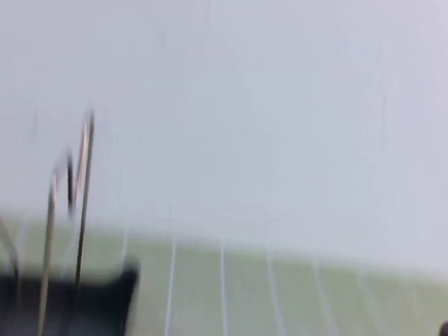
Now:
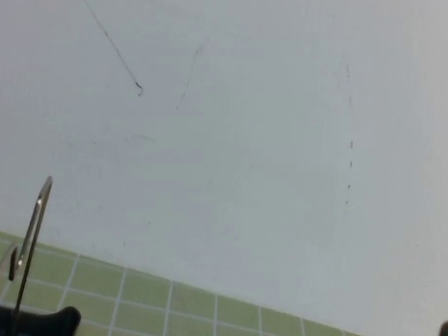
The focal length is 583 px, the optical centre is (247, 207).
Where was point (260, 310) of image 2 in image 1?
[316, 271]
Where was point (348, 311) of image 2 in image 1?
[406, 262]
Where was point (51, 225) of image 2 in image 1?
[99, 206]
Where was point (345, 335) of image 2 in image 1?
[407, 287]
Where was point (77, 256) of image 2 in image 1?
[127, 235]
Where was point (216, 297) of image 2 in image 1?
[269, 262]
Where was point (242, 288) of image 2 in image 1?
[294, 250]
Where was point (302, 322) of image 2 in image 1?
[360, 278]
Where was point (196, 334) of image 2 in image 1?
[255, 293]
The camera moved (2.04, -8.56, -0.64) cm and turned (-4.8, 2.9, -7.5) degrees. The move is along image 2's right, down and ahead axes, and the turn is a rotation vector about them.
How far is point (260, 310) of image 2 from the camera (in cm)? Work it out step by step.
Same point in image 1: (316, 271)
Lens distortion: small
With the camera's turn undone = (316, 271) rotated by (4.8, -2.9, 7.5) degrees = (280, 228)
Parallax in y = 228 - 310 = -82 px
Pixels from centre = 228 - 207 = 21 px
Depth = (focal length * move down - pixels from centre * move ahead) / parallax = (583 * (-8.56) - 21 * (-0.64)) / (-82) = (-4990.48 - (-13.44)) / (-82) = -4977.04 / (-82) = 60.7 cm
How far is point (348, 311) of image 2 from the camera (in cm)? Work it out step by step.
Same point in image 1: (406, 262)
Lens distortion: small
With the camera's turn undone = (406, 262) rotated by (4.8, -2.9, 7.5) degrees = (369, 231)
Parallax in y = 231 - 311 = -80 px
Pixels from centre = 231 - 207 = 24 px
Depth = (focal length * move down - pixels from centre * move ahead) / parallax = (583 * (-8.56) - 24 * (-0.64)) / (-80) = (-4990.48 - (-15.36)) / (-80) = -4975.12 / (-80) = 62.2 cm
